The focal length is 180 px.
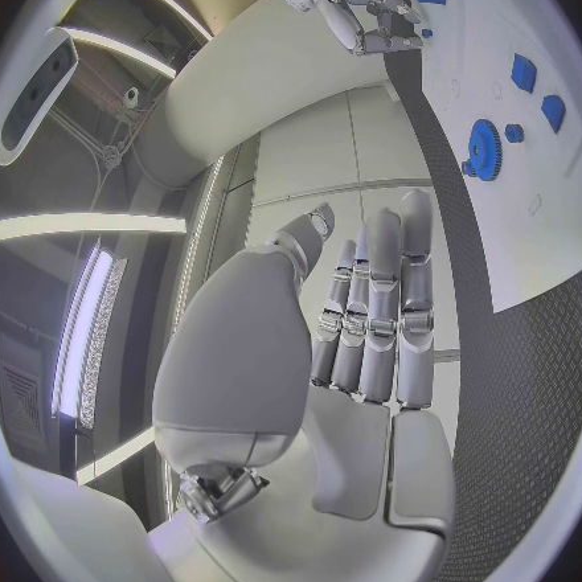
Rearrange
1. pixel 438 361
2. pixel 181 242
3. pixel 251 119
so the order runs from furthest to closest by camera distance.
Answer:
1. pixel 181 242
2. pixel 251 119
3. pixel 438 361

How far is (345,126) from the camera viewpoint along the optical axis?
42.01 inches

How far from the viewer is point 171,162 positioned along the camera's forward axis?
4.330 ft

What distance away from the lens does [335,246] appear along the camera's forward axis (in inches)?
39.58

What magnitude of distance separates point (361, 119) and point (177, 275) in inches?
71.00

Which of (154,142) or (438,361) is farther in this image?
(154,142)

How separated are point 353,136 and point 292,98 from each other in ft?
1.544

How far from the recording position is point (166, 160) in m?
1.290

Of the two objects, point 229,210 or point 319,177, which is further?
point 229,210

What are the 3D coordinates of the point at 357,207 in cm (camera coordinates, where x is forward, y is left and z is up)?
(99.4, -40.2, 40.4)

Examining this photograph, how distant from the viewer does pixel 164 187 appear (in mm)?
1531

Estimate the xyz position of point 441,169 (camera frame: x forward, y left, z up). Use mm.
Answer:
(251, -299, 191)

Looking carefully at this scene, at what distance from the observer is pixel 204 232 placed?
1.817 meters

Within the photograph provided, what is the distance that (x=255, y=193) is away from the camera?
1407 mm

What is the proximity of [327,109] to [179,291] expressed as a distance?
1776 millimetres

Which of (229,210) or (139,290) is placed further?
(229,210)

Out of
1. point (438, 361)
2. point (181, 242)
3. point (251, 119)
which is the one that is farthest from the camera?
point (181, 242)

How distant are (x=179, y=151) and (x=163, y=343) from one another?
4.460 feet

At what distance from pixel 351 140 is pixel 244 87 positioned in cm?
78.3

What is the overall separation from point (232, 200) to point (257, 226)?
76.5cm

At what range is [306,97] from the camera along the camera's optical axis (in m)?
0.926

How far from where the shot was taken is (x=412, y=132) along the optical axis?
0.828 meters

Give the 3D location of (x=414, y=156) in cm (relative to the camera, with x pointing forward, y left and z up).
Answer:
(82.5, -75.7, 65.4)
